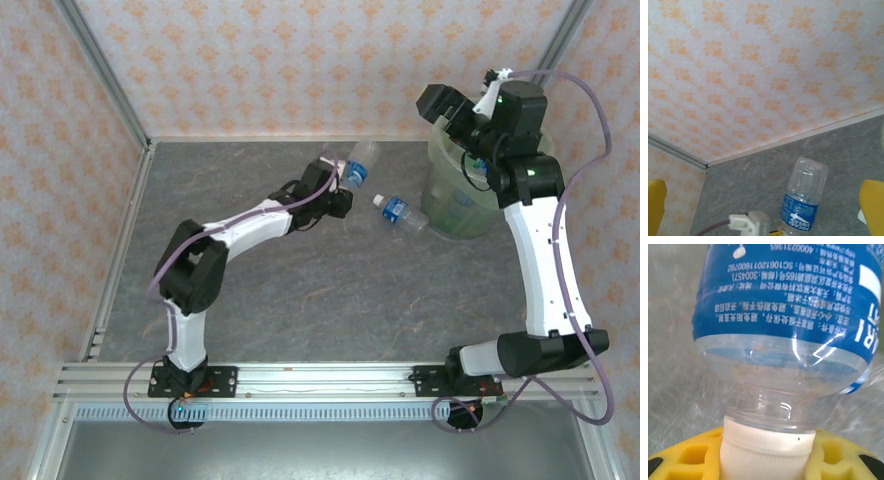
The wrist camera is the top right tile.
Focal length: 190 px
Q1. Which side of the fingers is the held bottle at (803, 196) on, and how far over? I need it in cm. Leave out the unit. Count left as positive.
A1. -7.2

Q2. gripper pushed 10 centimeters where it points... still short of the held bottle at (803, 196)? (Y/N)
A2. Y.

